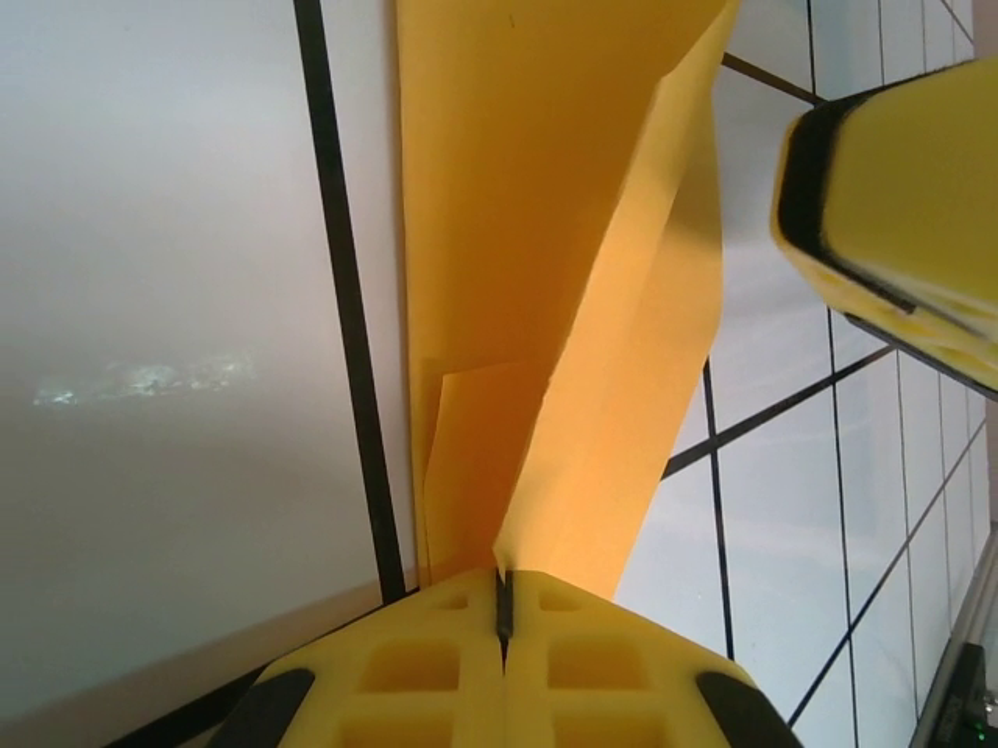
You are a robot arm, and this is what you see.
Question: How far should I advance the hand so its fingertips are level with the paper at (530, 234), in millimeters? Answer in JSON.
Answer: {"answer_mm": 33}

